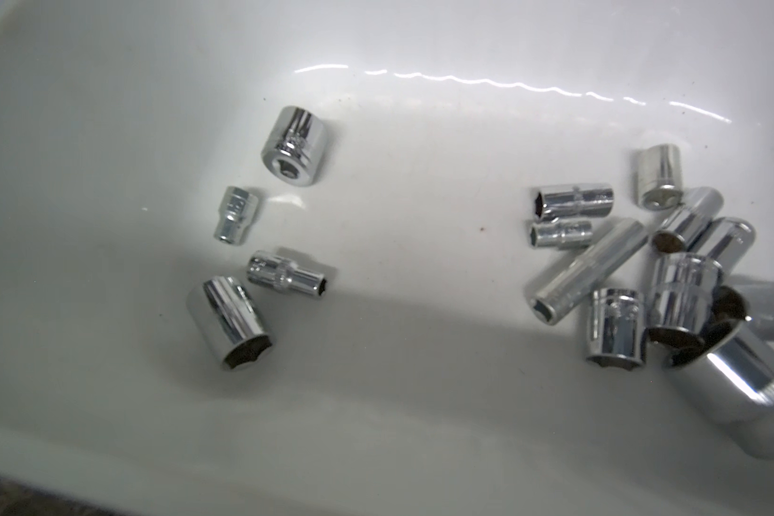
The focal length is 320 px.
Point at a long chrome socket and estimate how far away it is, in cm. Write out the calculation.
Location: (557, 298)
Edges: (536, 316), (641, 224)
Span in pixels = √((641 - 536)² + (316 - 224)²) = 140 px
True span ≈ 4.7 cm
Distance = focal length · true span / span in pixels = 320 · 4.7 / 140 = 10.7 cm
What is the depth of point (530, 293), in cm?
10.9
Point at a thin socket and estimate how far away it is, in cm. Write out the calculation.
Location: (566, 233)
Edges: (529, 233), (592, 233)
Span in pixels = 592 - 529 = 63 px
True span ≈ 2.1 cm
Distance = focal length · true span / span in pixels = 320 · 2.1 / 63 = 10.7 cm
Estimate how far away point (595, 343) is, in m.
0.099
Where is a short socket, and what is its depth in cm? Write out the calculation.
Location: (299, 138)
Edges: (282, 180), (310, 113)
Span in pixels = √((310 - 282)² + (180 - 113)²) = 73 px
True span ≈ 2.7 cm
Distance = focal length · true span / span in pixels = 320 · 2.7 / 73 = 11.8 cm
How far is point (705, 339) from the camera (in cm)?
9.2
